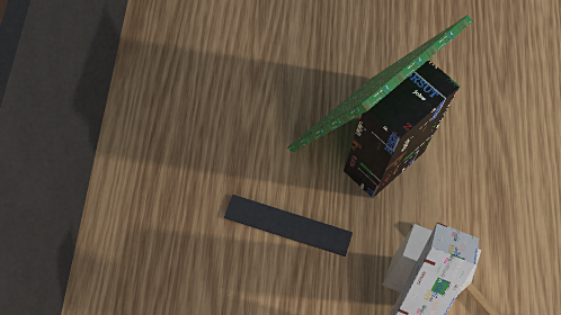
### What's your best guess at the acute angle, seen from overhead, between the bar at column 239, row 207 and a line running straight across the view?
18°

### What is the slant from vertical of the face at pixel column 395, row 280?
0°

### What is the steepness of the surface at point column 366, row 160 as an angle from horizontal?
90°

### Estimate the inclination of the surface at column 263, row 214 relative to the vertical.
90°

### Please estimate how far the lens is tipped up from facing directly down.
28°

